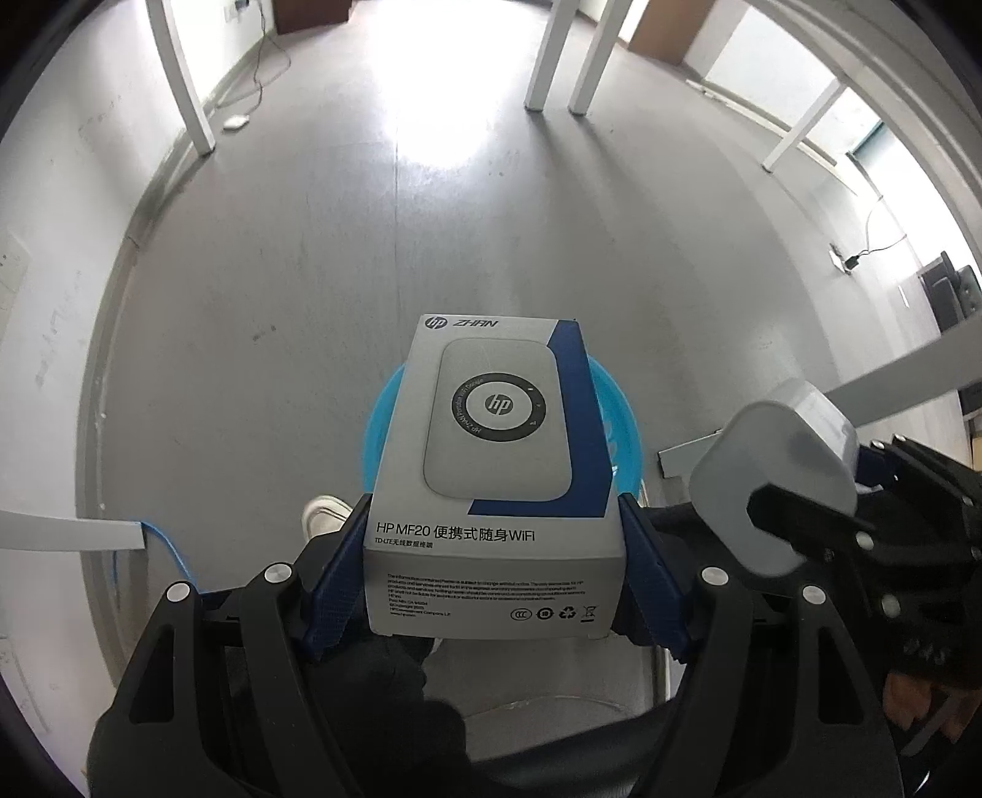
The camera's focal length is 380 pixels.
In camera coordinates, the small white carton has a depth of 9.9 cm.
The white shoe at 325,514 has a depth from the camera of 44.0 cm.
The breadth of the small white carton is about 7.3 cm.
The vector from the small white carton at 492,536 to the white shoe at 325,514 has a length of 41.7 cm.
